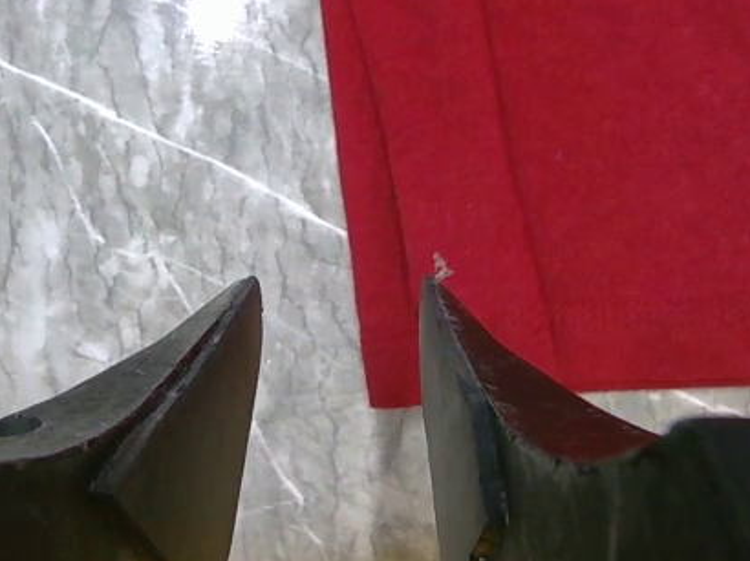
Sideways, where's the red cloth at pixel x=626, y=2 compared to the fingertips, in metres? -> right by 0.084
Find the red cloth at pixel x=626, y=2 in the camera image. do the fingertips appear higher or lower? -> Lower.
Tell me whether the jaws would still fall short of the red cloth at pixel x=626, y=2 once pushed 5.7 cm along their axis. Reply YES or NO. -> YES.
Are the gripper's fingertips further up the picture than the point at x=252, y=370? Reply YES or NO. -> YES.
